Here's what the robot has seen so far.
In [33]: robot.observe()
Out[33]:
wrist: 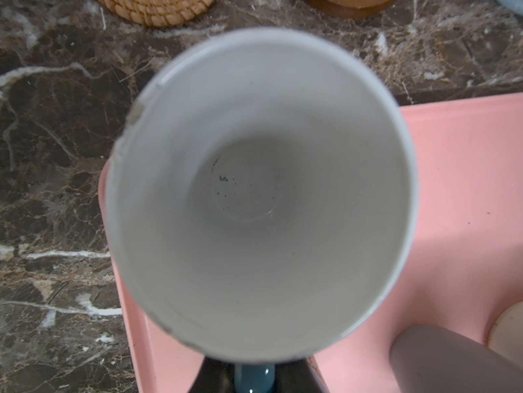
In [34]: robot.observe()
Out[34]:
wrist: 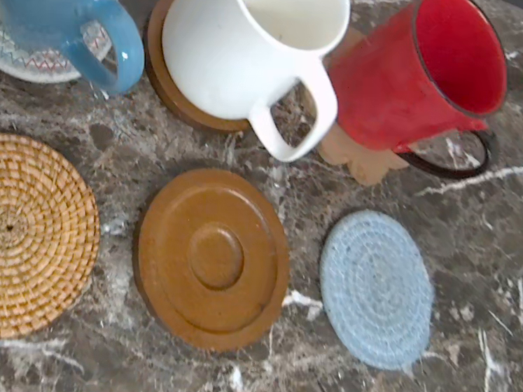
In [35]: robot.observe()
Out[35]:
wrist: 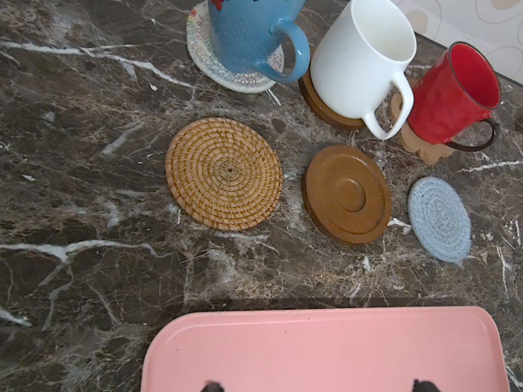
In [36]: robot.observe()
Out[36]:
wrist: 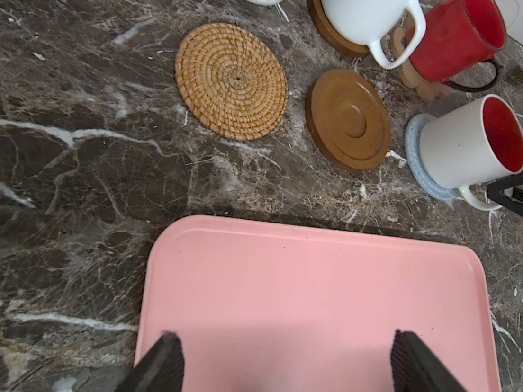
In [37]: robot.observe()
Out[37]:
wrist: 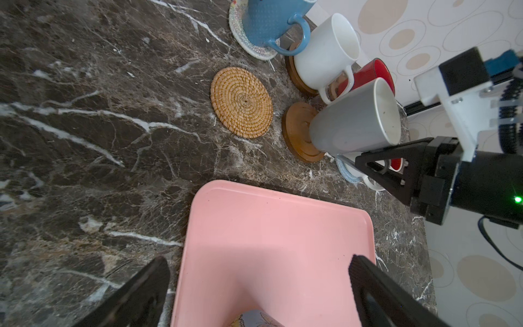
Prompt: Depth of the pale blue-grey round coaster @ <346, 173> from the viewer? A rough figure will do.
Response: 0.39 m

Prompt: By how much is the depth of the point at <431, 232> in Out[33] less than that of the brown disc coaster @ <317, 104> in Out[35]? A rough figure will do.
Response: 0.18 m

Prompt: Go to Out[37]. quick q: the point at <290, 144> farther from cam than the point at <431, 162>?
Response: yes

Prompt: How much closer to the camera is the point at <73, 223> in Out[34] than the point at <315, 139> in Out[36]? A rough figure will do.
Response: 0.05 m

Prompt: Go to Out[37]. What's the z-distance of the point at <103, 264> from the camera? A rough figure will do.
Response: 0.17 m

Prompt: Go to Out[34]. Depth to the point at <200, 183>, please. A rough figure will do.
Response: 0.31 m

